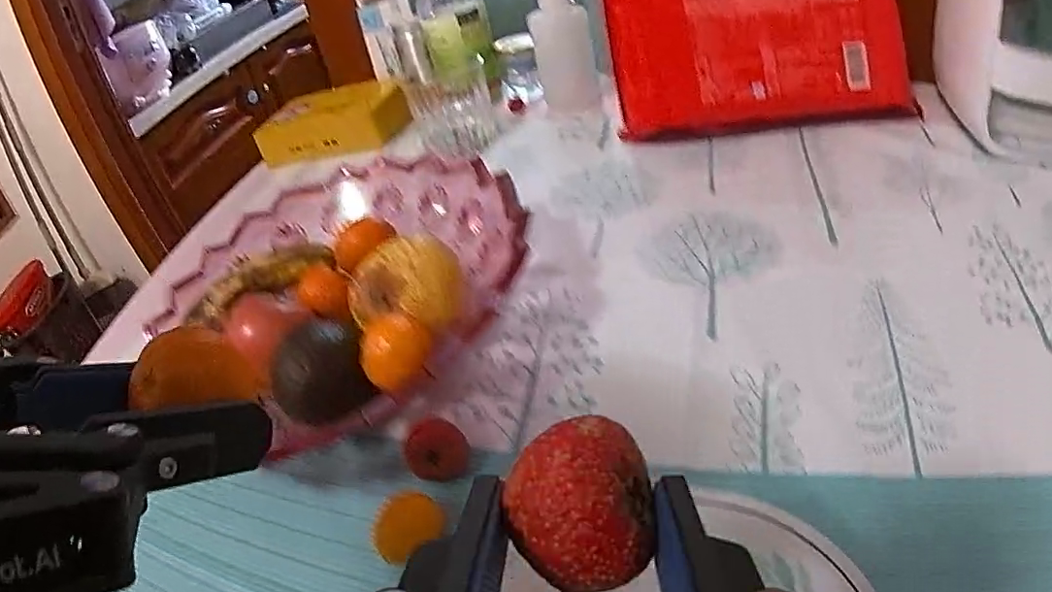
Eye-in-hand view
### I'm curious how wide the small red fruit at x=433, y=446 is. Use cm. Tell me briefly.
Roughly 3.4 cm.

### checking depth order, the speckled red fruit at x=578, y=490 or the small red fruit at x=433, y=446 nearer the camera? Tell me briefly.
I'd say the speckled red fruit.

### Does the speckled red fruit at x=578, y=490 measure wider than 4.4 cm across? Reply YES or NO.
NO

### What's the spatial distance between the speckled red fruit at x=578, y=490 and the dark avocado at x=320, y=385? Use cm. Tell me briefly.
It comes to 23.2 cm.

